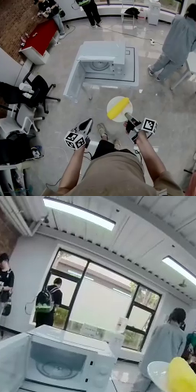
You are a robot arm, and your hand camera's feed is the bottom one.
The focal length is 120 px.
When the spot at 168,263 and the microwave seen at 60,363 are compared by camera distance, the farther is the spot at 168,263.
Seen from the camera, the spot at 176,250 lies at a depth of 7.0 feet.
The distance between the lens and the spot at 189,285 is 9.6 feet.
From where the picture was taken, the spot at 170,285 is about 11.7 feet away.
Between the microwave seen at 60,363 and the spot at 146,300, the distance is 11.8 feet.
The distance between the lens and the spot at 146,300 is 12.6 feet.
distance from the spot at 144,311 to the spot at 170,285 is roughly 4.0 feet
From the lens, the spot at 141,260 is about 10.5 feet away.
